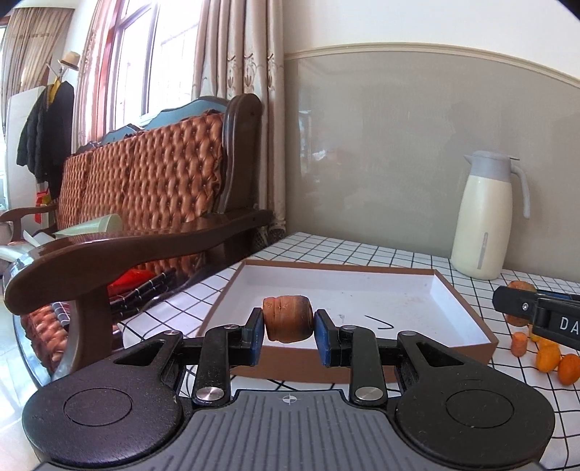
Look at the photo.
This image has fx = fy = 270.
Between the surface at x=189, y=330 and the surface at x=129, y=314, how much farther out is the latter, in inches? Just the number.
8.0

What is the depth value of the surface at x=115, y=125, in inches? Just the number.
56.5

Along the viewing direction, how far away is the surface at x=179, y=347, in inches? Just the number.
3.4

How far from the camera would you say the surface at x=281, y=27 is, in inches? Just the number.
23.8

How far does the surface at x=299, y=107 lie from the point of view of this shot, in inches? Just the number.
27.7

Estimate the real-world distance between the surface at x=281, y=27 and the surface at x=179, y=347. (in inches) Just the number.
34.3

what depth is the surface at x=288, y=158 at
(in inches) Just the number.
30.0

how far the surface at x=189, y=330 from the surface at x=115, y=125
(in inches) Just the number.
71.6

